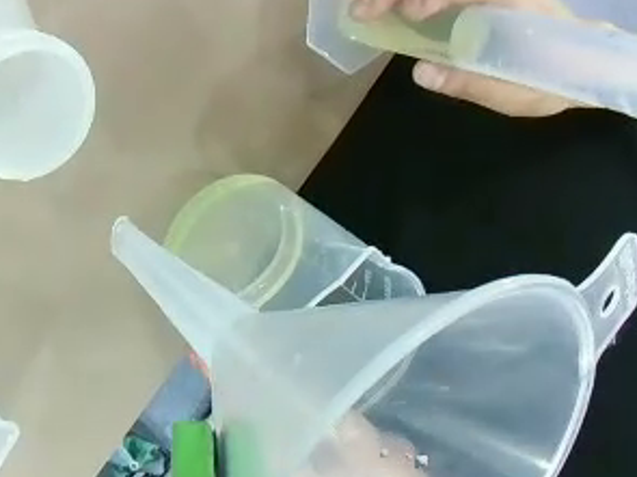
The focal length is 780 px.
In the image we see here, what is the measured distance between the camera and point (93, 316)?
1.637ft

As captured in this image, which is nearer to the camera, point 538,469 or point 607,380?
point 538,469

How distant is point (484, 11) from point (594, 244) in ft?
0.59

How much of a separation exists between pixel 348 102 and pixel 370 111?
0.062ft

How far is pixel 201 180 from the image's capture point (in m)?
0.51

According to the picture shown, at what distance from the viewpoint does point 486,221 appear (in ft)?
1.66

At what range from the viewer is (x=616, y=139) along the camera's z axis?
18.96 inches

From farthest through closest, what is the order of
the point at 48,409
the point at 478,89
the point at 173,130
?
the point at 48,409
the point at 173,130
the point at 478,89

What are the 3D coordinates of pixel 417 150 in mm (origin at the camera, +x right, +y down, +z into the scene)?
(70, -62, 543)

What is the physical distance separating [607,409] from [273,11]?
0.31 meters

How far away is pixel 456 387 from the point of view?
0.17 metres

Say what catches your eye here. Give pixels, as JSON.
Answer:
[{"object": "funnel", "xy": [428, 398]}]

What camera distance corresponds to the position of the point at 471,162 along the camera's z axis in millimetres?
522

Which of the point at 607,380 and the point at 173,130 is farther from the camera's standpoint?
the point at 173,130

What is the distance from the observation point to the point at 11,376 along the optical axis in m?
0.48

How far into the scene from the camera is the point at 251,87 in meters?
0.50

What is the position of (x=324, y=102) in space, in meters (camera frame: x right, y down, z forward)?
(0.006, -0.096, 0.547)

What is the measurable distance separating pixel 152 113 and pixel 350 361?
0.36m
